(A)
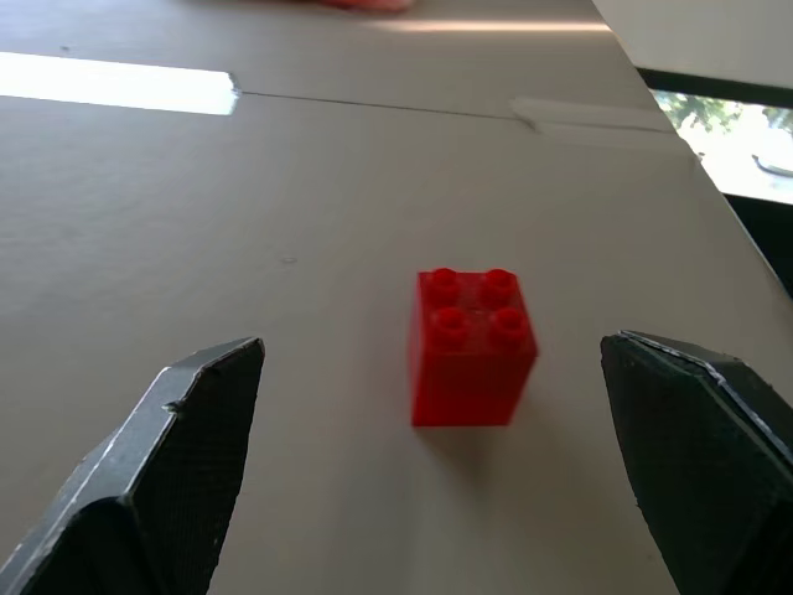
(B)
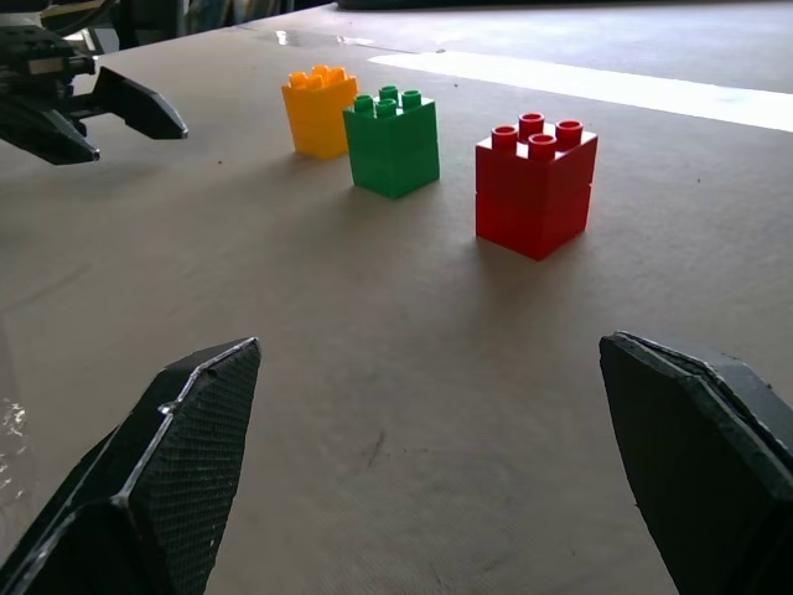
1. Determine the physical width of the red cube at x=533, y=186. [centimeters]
About 4.3 centimetres.
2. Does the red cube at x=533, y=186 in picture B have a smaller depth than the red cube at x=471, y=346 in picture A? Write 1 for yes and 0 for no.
0
